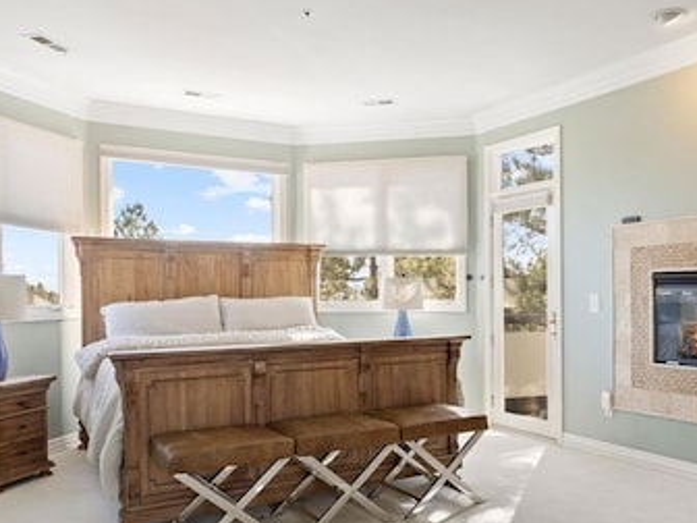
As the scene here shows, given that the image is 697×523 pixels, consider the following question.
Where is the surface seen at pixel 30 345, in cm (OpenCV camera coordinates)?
(-238, 65, 520)

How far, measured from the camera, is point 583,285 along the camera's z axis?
494cm

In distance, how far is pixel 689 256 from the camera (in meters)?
4.10

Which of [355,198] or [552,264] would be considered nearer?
[552,264]

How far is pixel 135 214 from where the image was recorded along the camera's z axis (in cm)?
615

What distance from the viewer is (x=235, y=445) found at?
10.1 ft

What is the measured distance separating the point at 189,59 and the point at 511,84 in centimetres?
243

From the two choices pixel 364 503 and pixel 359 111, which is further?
pixel 359 111

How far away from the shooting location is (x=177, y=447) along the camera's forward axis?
10.0ft

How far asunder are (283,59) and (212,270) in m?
2.12

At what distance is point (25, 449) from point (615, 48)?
4.74 meters

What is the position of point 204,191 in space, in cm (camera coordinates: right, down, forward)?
(-135, -65, 649)

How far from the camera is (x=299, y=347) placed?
12.2 feet

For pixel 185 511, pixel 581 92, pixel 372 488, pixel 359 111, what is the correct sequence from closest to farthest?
pixel 185 511 < pixel 372 488 < pixel 581 92 < pixel 359 111

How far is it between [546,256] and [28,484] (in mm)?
4132

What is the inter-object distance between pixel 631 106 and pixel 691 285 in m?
1.38

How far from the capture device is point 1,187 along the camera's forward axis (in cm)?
503

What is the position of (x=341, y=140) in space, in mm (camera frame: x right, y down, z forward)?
(-48, -1196, 6653)

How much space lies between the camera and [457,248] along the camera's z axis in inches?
242

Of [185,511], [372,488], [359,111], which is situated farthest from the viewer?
[359,111]

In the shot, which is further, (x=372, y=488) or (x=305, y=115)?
(x=305, y=115)

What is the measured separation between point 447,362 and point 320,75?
2.40 metres

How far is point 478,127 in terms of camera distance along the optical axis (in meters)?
6.16
